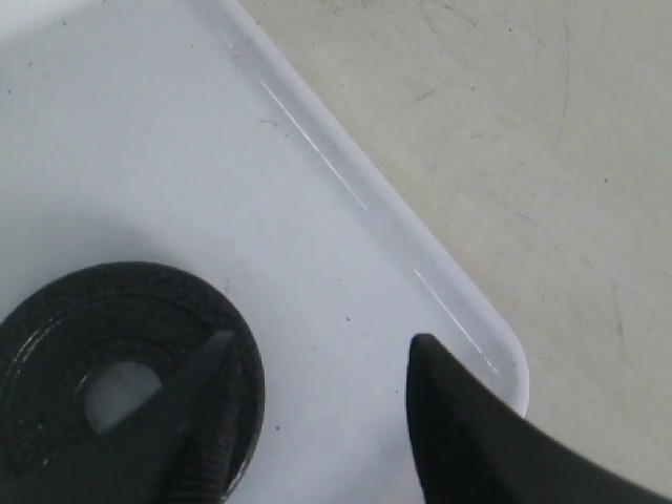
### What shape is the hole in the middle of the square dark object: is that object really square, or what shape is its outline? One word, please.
Round

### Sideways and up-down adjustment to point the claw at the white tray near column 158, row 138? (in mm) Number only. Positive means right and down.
-70, -33

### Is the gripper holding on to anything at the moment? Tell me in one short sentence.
No, there is nothing between its fingers.

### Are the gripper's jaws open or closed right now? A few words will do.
They are open.

